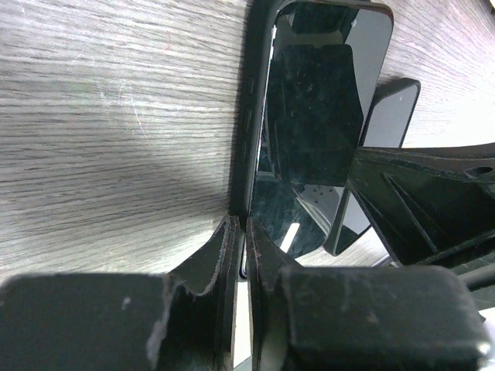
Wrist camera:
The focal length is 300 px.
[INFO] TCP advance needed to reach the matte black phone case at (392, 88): 10.1 centimetres
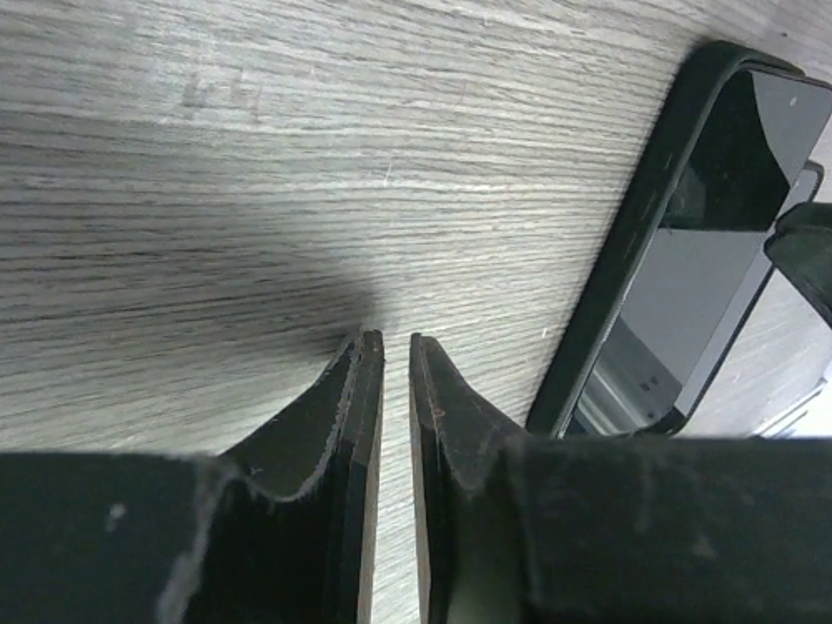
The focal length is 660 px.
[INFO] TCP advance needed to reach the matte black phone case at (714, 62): 8.0 centimetres
